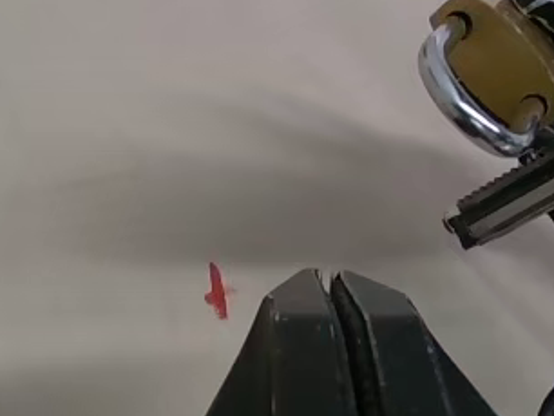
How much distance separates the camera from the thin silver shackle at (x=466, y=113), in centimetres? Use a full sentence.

Measured from the camera, the thin silver shackle at (x=466, y=113) is 11.9 centimetres away.

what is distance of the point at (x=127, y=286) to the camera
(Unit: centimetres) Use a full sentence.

The camera is separated from the point at (x=127, y=286) by 16.2 centimetres.

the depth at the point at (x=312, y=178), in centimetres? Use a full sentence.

The distance between the lens and the point at (x=312, y=178) is 24.3 centimetres.

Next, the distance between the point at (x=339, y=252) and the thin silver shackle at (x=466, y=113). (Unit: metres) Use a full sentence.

The 3D distance between the point at (x=339, y=252) and the thin silver shackle at (x=466, y=113) comes to 0.116 metres.

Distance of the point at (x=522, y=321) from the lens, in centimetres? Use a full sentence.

The camera sees the point at (x=522, y=321) at a depth of 30.6 centimetres.

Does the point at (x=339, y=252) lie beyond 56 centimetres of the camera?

Nope

